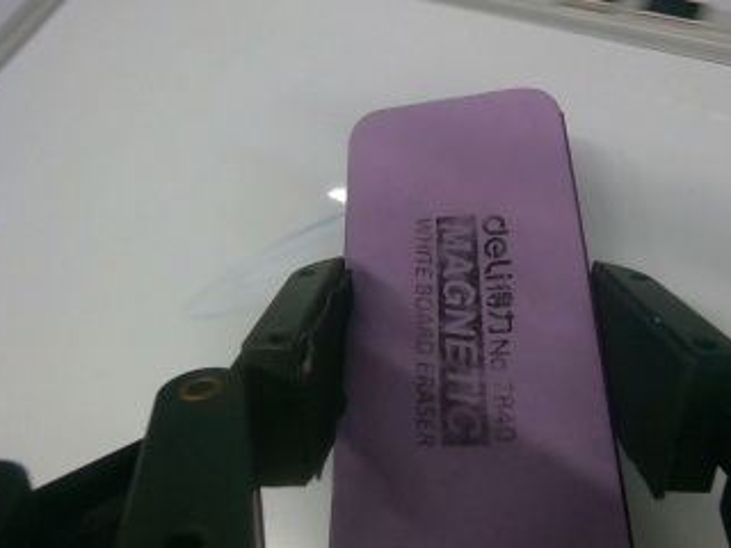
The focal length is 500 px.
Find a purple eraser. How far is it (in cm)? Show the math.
Position in the image: (476, 450)
Endpoints: (352, 318), (592, 318)
Span in the image = 592 - 352 = 240 px
True span ≈ 4.1 cm
Distance = focal length × true span / span in the image = 500 × 4.1 / 240 = 8.5 cm
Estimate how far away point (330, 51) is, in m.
0.173
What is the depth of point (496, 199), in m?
0.092
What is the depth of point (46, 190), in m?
0.175
